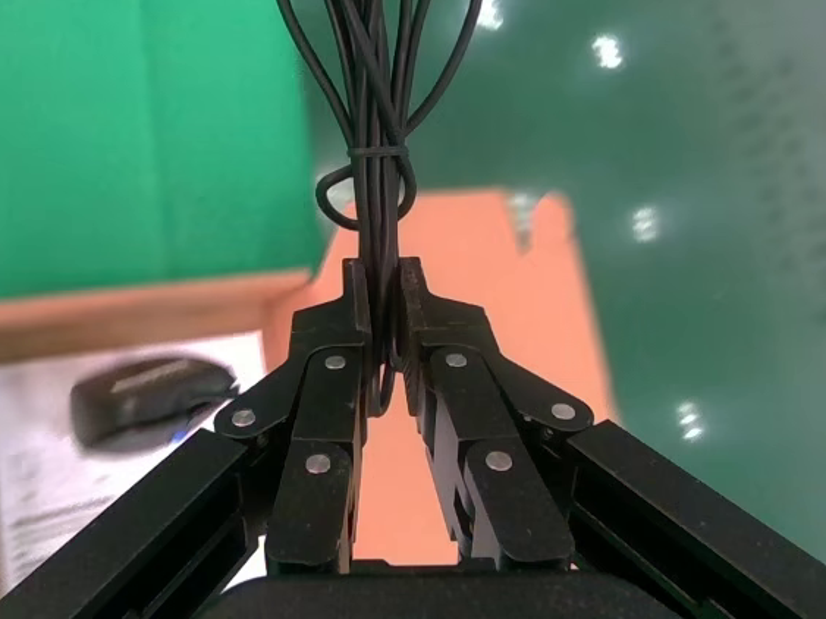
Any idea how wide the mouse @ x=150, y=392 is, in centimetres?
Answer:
3.6 centimeters
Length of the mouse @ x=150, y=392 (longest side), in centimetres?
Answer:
8.5 centimeters
